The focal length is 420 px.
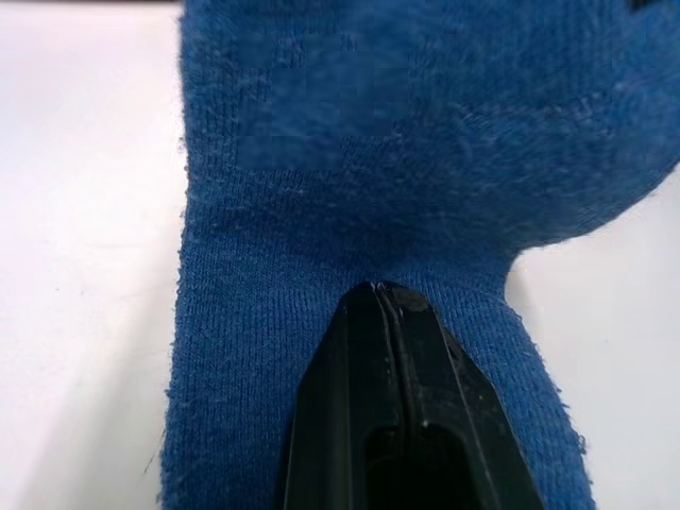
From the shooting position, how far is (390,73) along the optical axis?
0.221 ft

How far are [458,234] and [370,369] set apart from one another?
4.2cm

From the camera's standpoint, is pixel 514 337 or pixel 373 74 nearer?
pixel 373 74

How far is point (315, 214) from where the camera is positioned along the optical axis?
8.9 centimetres

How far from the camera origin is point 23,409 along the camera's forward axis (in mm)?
95

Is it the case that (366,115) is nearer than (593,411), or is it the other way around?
(366,115)

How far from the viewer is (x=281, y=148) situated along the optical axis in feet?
0.26

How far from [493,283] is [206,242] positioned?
0.216 feet

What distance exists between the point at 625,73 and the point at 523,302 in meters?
0.07

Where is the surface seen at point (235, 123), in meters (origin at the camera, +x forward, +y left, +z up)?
(0.078, 0.019, 0.023)

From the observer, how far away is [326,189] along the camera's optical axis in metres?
0.08

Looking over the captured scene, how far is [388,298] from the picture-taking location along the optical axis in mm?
85

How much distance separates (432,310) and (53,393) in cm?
8.8

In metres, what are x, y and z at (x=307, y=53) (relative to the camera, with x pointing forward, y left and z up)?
(0.069, 0.005, 0.032)

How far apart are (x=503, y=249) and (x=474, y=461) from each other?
0.06m

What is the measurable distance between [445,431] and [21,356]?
10.4cm

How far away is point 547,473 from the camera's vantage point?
0.239 ft

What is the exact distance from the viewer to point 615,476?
0.276ft

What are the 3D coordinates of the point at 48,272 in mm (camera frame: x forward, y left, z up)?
(121, 84, -7)

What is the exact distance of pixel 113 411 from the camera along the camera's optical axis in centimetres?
9.1
